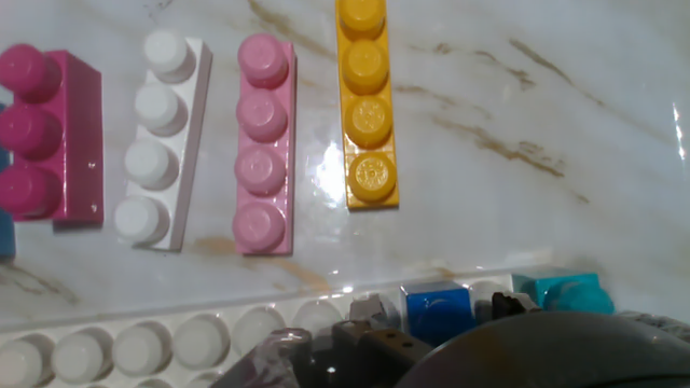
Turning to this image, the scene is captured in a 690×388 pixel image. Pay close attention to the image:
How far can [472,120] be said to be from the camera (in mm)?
312

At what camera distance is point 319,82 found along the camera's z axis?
1.031 ft

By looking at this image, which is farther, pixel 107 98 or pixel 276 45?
pixel 107 98

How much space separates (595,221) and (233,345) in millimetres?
229

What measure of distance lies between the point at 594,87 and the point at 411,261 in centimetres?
16.2

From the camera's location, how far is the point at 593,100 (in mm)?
313

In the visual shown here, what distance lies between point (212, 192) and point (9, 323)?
0.147 metres

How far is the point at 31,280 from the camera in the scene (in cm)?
30.2

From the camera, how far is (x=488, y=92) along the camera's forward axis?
31.3 centimetres

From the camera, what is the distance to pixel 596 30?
0.317m

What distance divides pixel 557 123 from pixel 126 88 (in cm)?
27.6

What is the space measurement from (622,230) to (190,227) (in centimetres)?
26.9

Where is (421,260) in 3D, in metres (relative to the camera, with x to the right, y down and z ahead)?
(0.043, 0.039, 0.303)

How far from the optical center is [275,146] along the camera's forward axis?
0.289 metres

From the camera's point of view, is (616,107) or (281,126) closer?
(281,126)

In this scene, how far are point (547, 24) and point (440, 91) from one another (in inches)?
3.25

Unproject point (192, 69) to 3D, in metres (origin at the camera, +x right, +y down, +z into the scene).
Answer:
(-0.096, -0.077, 0.293)

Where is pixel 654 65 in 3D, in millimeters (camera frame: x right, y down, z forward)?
(195, -85, 315)

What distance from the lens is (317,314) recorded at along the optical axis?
0.863 ft

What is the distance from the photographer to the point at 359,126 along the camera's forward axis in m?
0.272

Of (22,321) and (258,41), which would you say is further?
(22,321)
